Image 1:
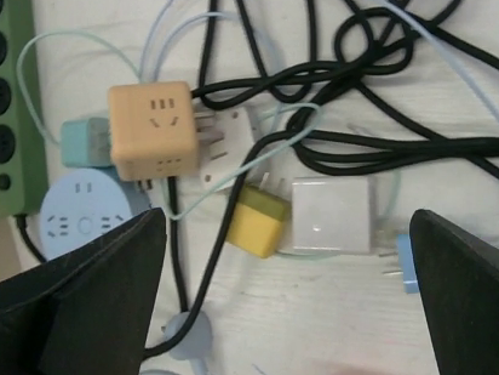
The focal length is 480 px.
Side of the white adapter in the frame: right.
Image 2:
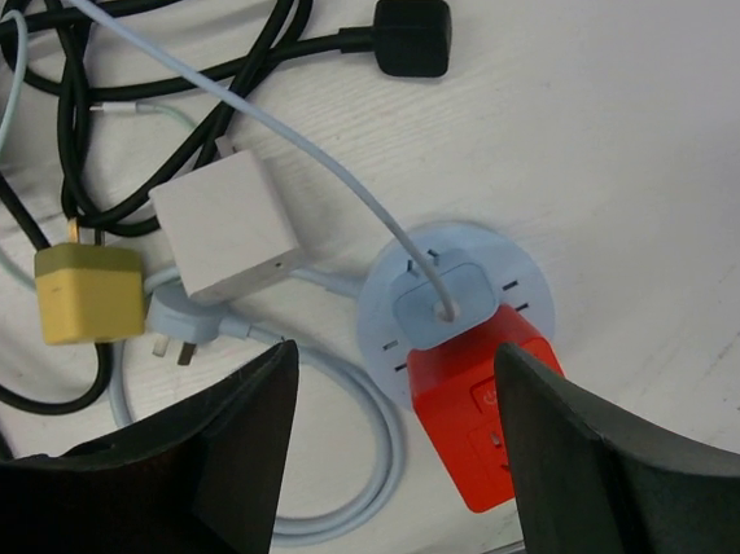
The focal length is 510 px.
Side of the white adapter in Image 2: left.
